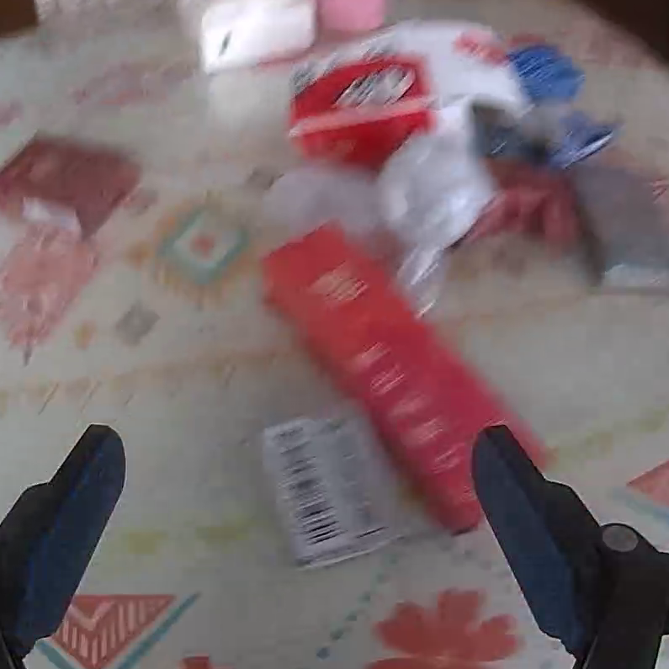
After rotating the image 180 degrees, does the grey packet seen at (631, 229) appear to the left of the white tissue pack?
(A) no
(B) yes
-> B
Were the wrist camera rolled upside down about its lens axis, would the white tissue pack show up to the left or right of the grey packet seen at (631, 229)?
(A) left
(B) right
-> B
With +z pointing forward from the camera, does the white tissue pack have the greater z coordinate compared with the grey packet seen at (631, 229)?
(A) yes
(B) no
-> A
